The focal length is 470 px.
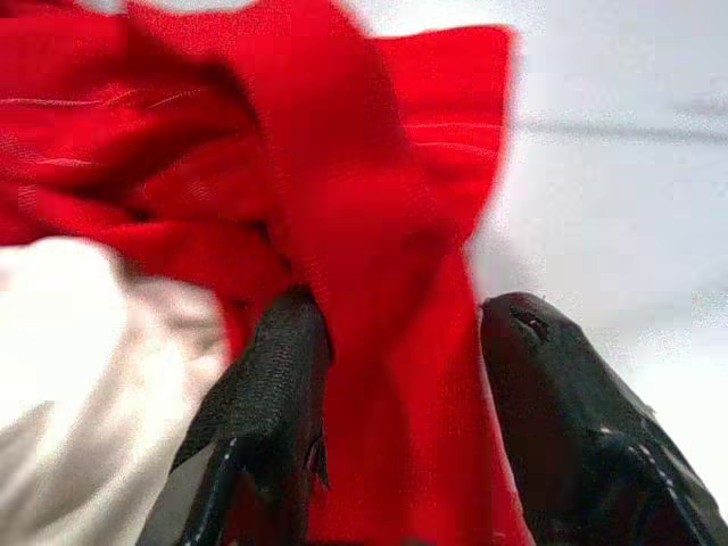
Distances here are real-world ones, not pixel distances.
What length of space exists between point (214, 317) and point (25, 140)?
2.79 inches

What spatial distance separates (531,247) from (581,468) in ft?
0.377

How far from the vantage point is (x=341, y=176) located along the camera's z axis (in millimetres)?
89

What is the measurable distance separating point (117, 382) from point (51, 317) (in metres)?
0.023

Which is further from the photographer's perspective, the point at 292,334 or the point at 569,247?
the point at 569,247

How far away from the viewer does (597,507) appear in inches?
2.44

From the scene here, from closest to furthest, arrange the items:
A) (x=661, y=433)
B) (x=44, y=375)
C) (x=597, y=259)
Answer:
(x=661, y=433)
(x=44, y=375)
(x=597, y=259)

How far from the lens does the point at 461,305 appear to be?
10.5 centimetres

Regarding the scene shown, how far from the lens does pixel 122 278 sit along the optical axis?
116mm

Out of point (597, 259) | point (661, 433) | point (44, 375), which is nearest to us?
point (661, 433)

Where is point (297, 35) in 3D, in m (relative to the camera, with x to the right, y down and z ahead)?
(-0.013, -0.044, 0.083)

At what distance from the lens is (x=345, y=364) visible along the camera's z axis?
0.095 metres

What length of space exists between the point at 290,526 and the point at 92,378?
0.188 ft

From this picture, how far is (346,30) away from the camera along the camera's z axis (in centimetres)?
8.7

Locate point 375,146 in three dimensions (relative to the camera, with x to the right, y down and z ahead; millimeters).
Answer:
(2, -26, 93)

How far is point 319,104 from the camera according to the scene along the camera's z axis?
8.4 cm

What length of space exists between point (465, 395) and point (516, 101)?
0.492ft

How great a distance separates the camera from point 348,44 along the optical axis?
87mm

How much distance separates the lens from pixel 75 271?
111mm

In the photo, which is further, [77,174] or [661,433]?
[77,174]

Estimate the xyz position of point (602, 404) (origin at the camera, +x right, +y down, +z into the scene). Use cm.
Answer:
(3.3, 1.8, 6.3)

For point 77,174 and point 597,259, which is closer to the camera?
point 77,174
